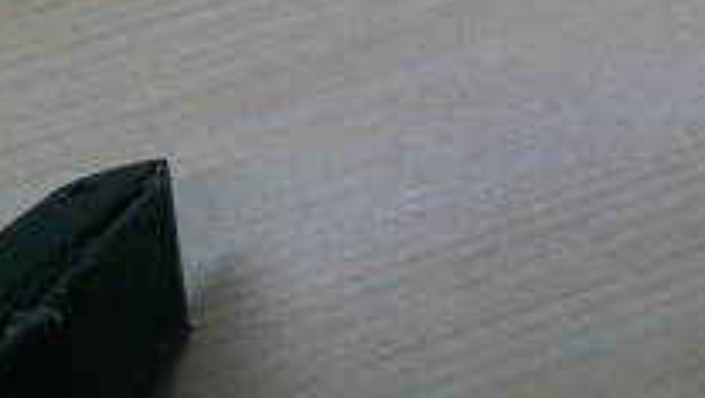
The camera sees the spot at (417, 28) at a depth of 11.8 cm.
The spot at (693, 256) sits 9.7 cm from the camera.
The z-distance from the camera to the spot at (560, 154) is 10.6 cm.
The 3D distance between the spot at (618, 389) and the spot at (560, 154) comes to 3.4 cm.
